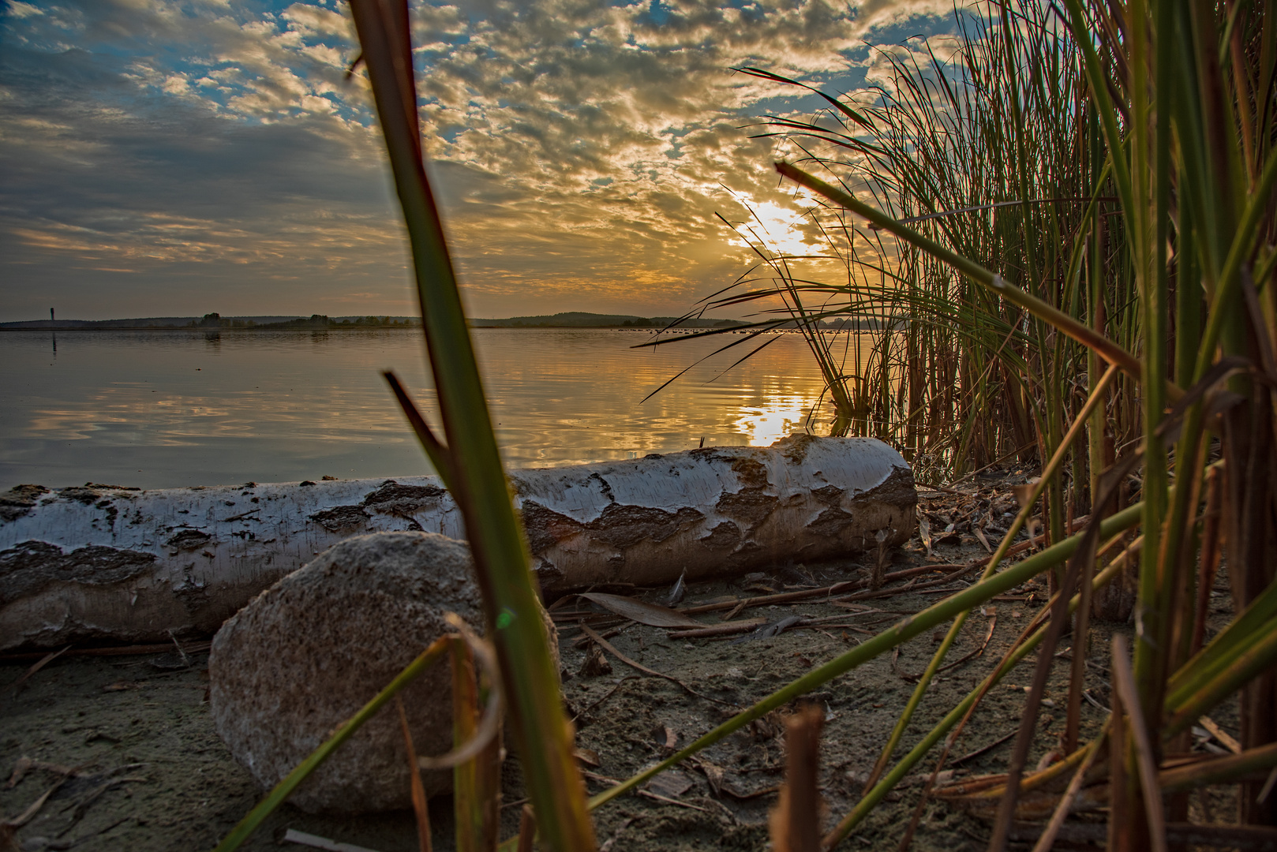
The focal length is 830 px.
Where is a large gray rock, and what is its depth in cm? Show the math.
Pixel: (344, 668)
Endpoints: (262, 786), (433, 533)
Size in pixels = √((433 - 262)² + (786 - 533)²) = 305 px
Actual size ≈ 21.2 cm
Depth = focal length × actual size / size in pixels = 830 × 21.2 / 305 = 57.7 cm
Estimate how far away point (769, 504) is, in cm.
104.1
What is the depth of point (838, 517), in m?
1.067
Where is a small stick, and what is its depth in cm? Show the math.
Pixel: (645, 668)
Endpoints: (581, 629), (733, 707)
Size in pixels = √((733 - 581)² + (707 - 629)²) = 171 px
Actual size ≈ 17.3 cm
Depth = focal length × actual size / size in pixels = 830 × 17.3 / 171 = 84.0 cm
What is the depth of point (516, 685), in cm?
22.7
